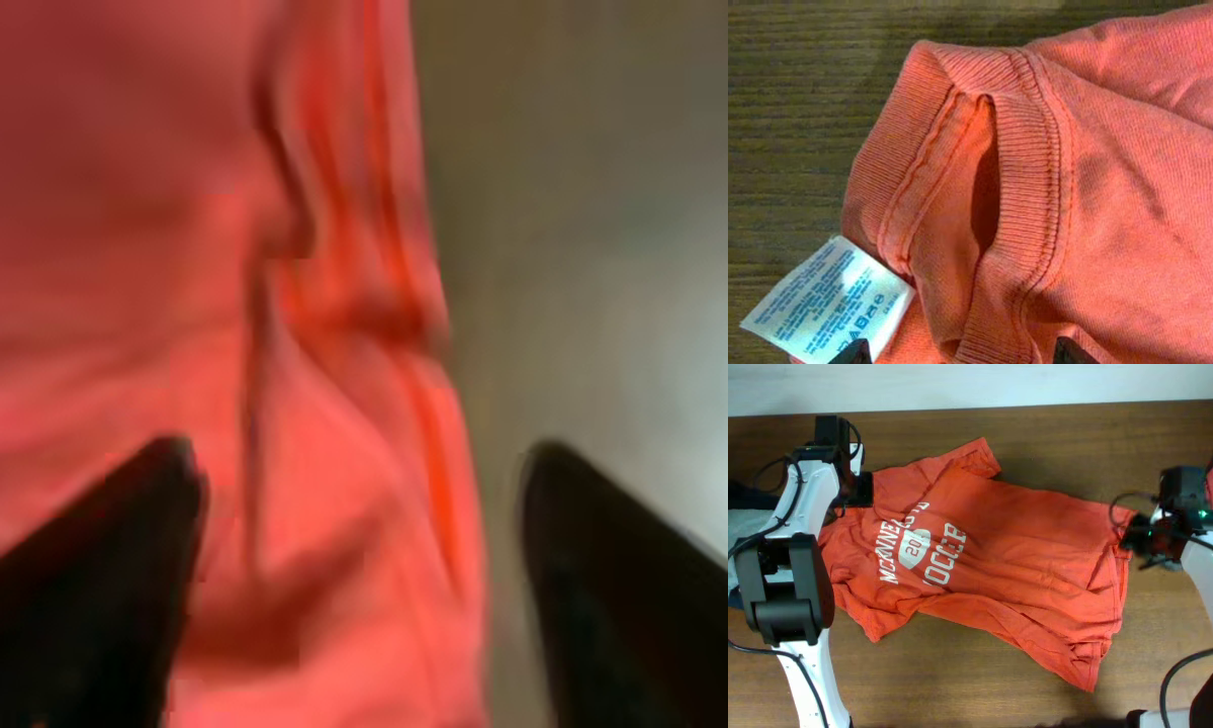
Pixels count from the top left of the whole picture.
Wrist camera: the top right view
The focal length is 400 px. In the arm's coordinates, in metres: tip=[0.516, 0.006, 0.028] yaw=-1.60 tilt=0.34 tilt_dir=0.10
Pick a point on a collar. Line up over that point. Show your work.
Collar: pixel (1025, 182)
Where the gripper would land: (965, 329)
Gap right in the image ~ 0.017 m
Gap up in the image ~ 0.042 m
Image right, in the arm's axes = (cos(yaw), sin(yaw)) = (cos(-1.60), sin(-1.60)) = (-0.029, -1.000)
Image up, in the arm's axes = (-sin(yaw), cos(yaw)) = (1.000, -0.029)
Move = gap right * image right + gap up * image up = 0.017 * (-0.029, -1.000) + 0.042 * (1.000, -0.029) = (0.042, -0.018) m
Goal = tip + move = (0.516, 0.006) + (0.042, -0.018) = (0.558, -0.012) m
Length of the move = sqrt(0.042**2 + (-0.018)**2) = 0.046 m
Lined up before moving (within 0.02 m)? 0.046 >= 0.02, so no
